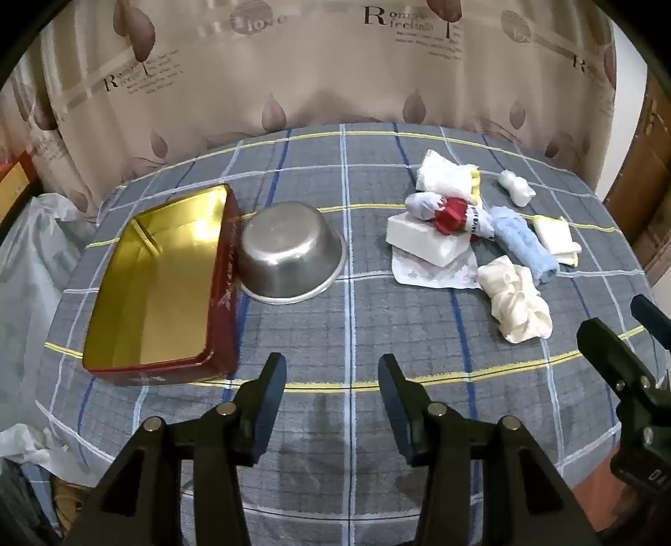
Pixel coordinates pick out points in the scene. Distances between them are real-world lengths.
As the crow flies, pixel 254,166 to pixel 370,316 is 13.3 inches.
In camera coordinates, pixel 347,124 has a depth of 17.0 inches.
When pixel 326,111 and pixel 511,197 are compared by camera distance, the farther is pixel 326,111.
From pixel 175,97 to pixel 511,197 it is 25.7 inches.
